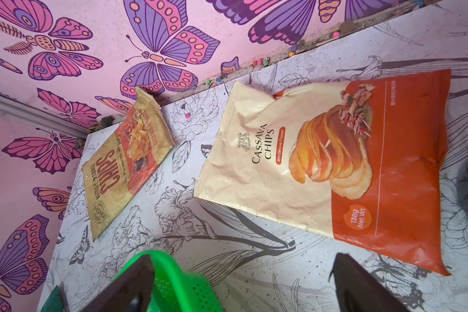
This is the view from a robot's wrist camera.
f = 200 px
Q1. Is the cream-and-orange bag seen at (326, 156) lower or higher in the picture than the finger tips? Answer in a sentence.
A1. The cream-and-orange bag seen at (326, 156) is higher in the picture.

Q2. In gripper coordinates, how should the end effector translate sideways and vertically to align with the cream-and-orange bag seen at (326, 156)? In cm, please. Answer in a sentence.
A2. The sideways and vertical offset from the gripper's axis to the cream-and-orange bag seen at (326, 156) is 10 cm right and 3 cm down.

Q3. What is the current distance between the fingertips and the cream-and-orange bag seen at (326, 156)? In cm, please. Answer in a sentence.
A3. The distance from the fingertips to the cream-and-orange bag seen at (326, 156) is 19 cm.

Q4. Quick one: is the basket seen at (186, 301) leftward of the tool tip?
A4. Yep.

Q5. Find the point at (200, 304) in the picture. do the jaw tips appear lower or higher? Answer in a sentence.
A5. The jaw tips are higher in the picture.

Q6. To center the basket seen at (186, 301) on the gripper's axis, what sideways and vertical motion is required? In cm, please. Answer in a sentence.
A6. The sideways and vertical offset from the gripper's axis to the basket seen at (186, 301) is 6 cm left and 12 cm down.

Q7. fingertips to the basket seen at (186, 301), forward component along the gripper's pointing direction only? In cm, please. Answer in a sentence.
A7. The axial distance from the jaws to the basket seen at (186, 301) is 5 cm.

